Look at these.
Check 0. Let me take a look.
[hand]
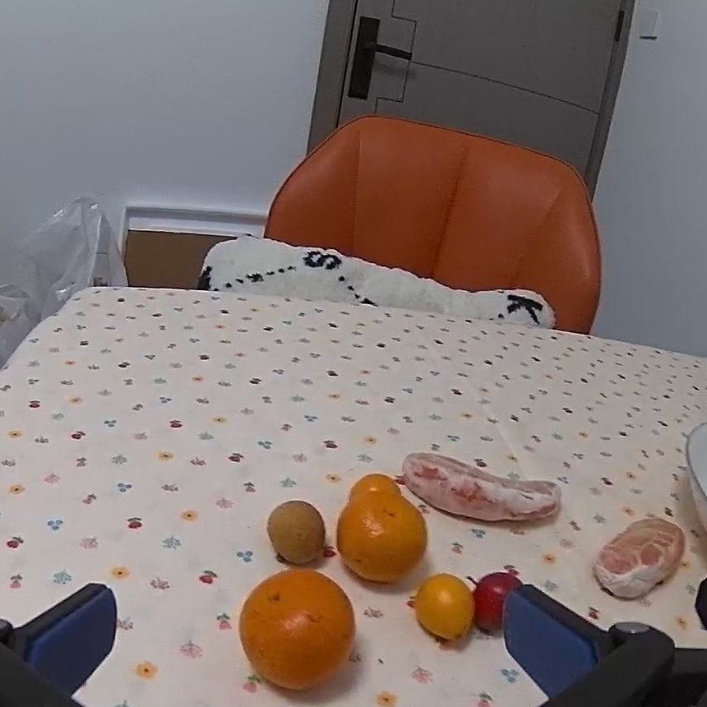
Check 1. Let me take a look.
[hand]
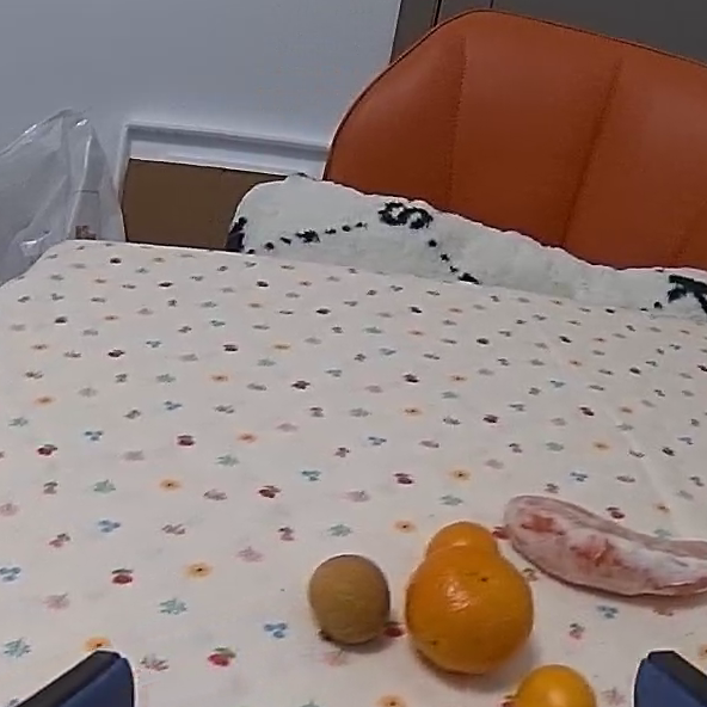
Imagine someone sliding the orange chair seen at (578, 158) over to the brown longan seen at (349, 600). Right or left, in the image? left
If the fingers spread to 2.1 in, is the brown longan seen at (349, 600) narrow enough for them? yes
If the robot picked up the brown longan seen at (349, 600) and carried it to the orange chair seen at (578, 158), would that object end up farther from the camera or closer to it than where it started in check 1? farther
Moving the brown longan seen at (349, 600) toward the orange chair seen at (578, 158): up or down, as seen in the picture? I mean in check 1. up
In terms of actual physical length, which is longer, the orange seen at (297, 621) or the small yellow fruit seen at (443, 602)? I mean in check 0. the orange
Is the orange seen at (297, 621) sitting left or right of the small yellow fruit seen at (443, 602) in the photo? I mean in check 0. left
